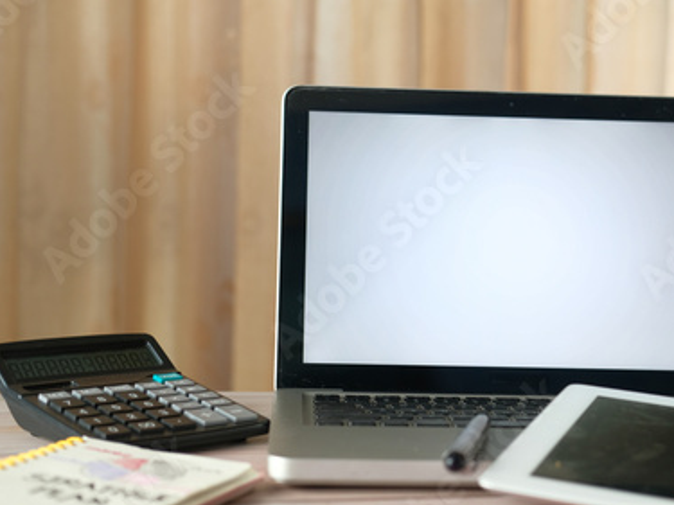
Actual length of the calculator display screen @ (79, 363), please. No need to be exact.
Approximately 10 centimeters

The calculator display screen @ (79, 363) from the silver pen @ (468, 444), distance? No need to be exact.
Approximately 29 centimeters

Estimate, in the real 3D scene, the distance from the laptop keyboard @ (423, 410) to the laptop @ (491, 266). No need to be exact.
Approximately 14 centimeters

